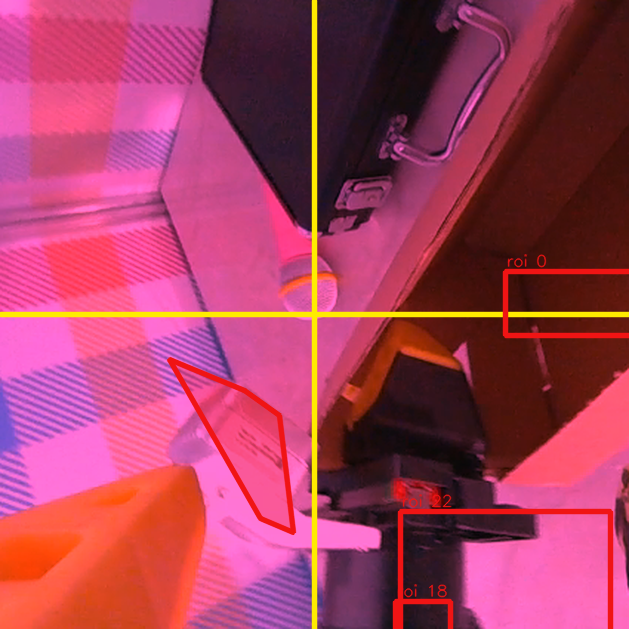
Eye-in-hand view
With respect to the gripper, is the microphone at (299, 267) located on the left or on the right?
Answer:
Left.
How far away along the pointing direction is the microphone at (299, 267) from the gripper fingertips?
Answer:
15.1 in.
